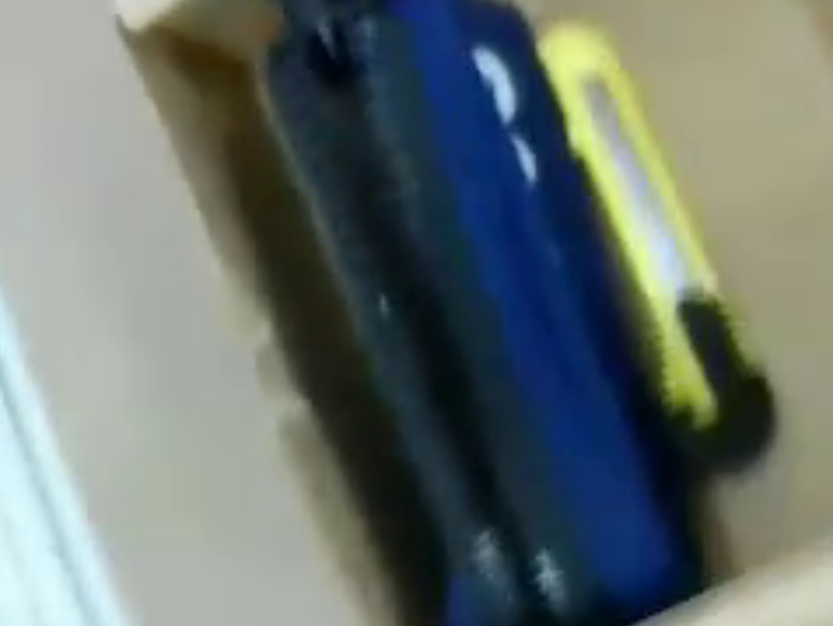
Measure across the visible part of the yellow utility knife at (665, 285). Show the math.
Actual size ≈ 14.8 cm
Edges: (549, 30), (747, 463)
Apparent size = sqrt((747 - 549)^2 + (463 - 30)^2) = 476 px
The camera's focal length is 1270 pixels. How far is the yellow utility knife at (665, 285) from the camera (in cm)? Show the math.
Depth = focal length * actual size / apparent size = 1270 * 14.8 / 476 = 39.5 cm
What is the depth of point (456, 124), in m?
0.316
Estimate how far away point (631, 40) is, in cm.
38.8
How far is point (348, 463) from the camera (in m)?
0.364
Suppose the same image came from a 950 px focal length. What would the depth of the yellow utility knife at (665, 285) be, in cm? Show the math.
Depth = focal length * actual size / apparent size = 950 * 14.8 / 476 = 29.5 cm
